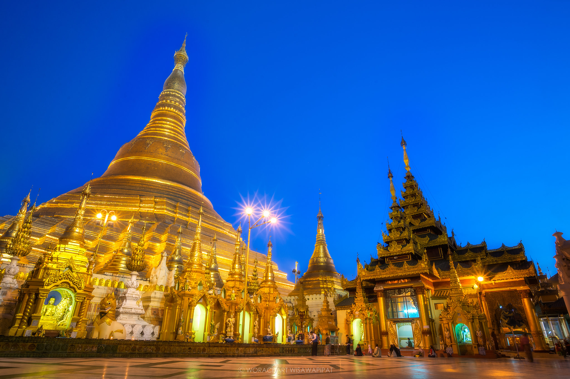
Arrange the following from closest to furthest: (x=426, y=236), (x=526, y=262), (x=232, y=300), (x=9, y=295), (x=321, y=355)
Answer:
(x=9, y=295) < (x=321, y=355) < (x=232, y=300) < (x=526, y=262) < (x=426, y=236)

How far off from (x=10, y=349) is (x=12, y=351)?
8 centimetres

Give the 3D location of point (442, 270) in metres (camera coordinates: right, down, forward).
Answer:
(11.79, 6.08, 24.33)

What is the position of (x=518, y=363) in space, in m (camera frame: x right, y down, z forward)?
(7.79, 5.80, 10.81)

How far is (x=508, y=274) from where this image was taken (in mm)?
21750

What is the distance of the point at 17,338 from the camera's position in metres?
8.14

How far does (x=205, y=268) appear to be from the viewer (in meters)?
23.3

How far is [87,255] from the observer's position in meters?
22.1

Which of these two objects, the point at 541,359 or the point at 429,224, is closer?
the point at 541,359

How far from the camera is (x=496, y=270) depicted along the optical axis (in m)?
23.3

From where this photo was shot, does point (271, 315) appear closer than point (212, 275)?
Yes

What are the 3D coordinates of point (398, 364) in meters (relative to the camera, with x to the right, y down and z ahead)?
(3.35, 5.16, 9.56)

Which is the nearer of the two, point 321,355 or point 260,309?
point 321,355

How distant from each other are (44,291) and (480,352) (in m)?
19.9

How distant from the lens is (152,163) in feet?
132

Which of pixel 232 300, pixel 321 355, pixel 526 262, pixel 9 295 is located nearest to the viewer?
pixel 9 295

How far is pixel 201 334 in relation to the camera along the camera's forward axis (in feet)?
54.5

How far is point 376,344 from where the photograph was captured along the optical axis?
2144 cm

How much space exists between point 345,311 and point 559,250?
67.8 ft

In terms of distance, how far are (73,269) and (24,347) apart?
6287 millimetres

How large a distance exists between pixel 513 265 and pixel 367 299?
10.7 meters

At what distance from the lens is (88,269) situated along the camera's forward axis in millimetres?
15211

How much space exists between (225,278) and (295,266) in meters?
14.6
